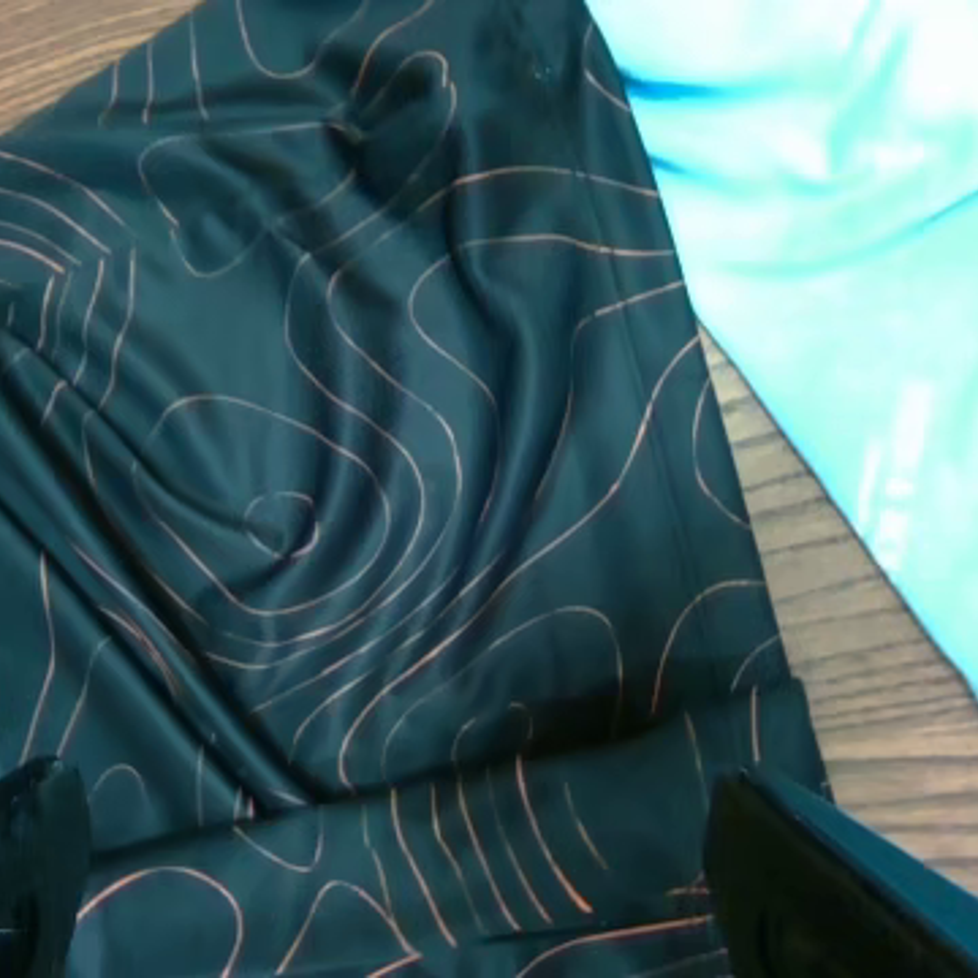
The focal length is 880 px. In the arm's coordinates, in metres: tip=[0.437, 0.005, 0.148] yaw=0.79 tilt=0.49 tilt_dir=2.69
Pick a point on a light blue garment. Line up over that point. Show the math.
Light blue garment: pixel (965, 172)
Going straight down, the gripper lands at: (488, 629)
Gap right in the picture ≈ 0.110 m
Gap up in the picture ≈ 0.112 m
Picture right, in the arm's axes = (cos(yaw), sin(yaw)) = (cos(0.79), sin(0.79)) = (0.704, 0.710)
Picture up, in the arm's axes = (-sin(yaw), cos(yaw)) = (-0.710, 0.704)
Move = gap right × picture right + gap up × picture up = 0.110 × (0.704, 0.710) + 0.112 × (-0.710, 0.704) = (-0.002, 0.157) m
Goal = tip + move = (0.437, 0.005) + (-0.002, 0.157) = (0.435, 0.162) m
Length of the move = √((-0.002)² + 0.157²) = 0.157 m
Already lined up (within 0.02 m)? 0.157 ≥ 0.02, so no
